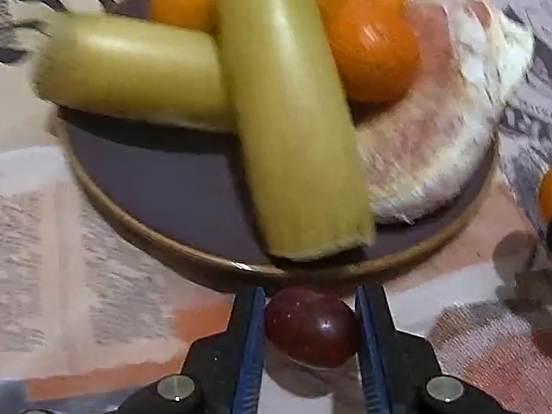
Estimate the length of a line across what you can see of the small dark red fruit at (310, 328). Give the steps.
Real size: about 1.8 cm
Opposite edges: (299, 362), (323, 293)
Apparent size = sqrt((323 - 299)^2 + (362 - 293)^2) = 73 px
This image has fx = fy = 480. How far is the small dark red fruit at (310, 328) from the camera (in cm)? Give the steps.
Depth = focal length * real size / apparent size = 480 * 1.8 / 73 = 11.8 cm
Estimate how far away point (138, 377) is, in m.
0.128
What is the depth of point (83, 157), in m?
0.156
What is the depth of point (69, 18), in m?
0.151
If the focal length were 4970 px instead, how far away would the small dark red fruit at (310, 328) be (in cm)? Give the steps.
Depth = focal length * real size / apparent size = 4970 * 1.8 / 73 = 122.5 cm
